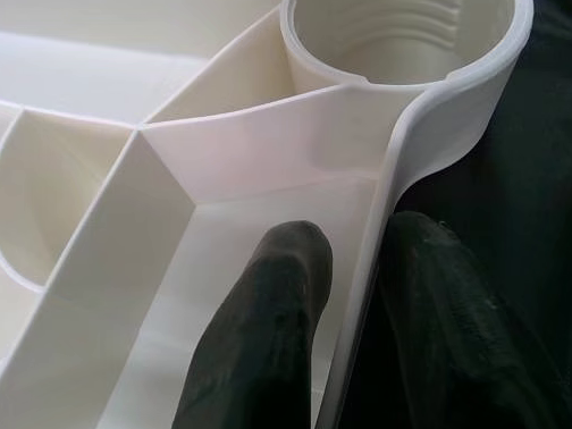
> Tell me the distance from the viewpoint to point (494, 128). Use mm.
135 mm
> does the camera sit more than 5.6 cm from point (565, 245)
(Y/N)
Y
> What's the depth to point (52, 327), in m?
0.108 m
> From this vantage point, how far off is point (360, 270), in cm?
8.1 cm
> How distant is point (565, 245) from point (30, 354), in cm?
13.1 cm
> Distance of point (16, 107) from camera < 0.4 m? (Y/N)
Y
